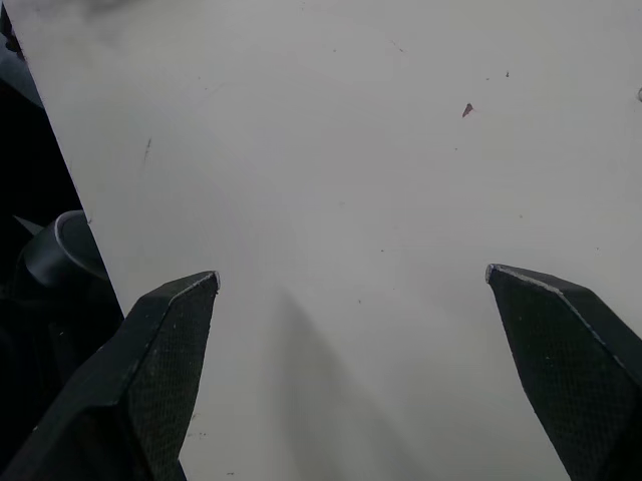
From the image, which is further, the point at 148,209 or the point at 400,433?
the point at 148,209

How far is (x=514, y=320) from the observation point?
8.9 centimetres

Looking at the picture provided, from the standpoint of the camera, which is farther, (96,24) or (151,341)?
(96,24)

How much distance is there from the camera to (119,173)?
0.195 m

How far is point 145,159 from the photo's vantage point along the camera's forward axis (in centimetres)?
19.5

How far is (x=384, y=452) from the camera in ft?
0.353

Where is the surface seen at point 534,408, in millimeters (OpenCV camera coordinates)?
(45, 35, 81)

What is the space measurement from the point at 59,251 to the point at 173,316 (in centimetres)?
31.8

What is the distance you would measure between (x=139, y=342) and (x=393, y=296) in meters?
0.081

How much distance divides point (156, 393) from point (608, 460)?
0.073m

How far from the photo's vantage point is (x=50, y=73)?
0.822 feet

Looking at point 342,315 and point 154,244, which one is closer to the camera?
point 342,315

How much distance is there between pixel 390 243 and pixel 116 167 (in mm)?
147

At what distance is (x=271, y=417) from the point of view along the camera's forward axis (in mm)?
121

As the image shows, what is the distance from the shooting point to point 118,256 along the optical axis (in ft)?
0.568

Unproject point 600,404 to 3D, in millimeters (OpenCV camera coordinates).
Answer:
(46, 26, 63)

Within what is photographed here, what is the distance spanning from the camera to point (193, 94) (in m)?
0.206

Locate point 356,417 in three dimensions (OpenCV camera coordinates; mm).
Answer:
(10, 51, 114)

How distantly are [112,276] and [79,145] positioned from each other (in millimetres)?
90

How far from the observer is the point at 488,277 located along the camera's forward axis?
0.333 ft

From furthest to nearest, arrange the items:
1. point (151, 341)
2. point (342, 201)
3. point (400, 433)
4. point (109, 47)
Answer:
point (109, 47) → point (342, 201) → point (400, 433) → point (151, 341)

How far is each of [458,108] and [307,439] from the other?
13.4 centimetres

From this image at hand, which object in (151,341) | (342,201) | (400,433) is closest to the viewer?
(151,341)
